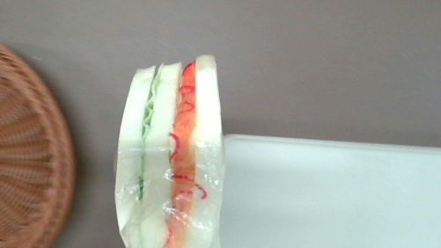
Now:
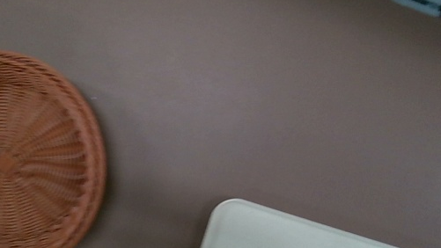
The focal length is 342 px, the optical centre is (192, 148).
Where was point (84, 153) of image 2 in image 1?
[42, 125]
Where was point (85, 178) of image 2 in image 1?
[52, 154]
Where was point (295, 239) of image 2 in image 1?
[306, 165]
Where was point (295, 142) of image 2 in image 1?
[283, 55]
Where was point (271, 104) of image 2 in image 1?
[246, 15]
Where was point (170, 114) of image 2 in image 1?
[130, 56]
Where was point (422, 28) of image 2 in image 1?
out of view
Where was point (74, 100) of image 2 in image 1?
[6, 61]
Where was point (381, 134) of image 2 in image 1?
[381, 21]
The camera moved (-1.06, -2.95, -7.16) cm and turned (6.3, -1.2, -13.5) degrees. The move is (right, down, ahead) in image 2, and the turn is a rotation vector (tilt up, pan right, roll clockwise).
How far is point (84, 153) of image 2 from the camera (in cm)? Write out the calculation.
Match in image 1: (42, 125)
Lens distortion: small
Corrected for the turn = (42, 125) rotated by (-6.3, 1.2, 13.5) degrees = (56, 129)
Shift in x = 56 - 84 = -28 px
Pixels from centre = 56 - 192 = -136 px
Depth = (focal length * move right - pixels from centre * move ahead) / shift = (342 * (-1.06) - (-136) * (-7.16)) / (-28) = (-362.52 - 973.76) / (-28) = -1336.28 / (-28) = 47.7 cm
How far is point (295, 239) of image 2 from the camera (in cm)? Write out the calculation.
Match in image 1: (306, 165)
Lens distortion: small
Corrected for the turn = (306, 165) rotated by (-6.3, 1.2, 13.5) degrees = (304, 231)
Shift in x = 304 - 295 = 9 px, too small to triangulate
Estimated depth: about 48.7 cm
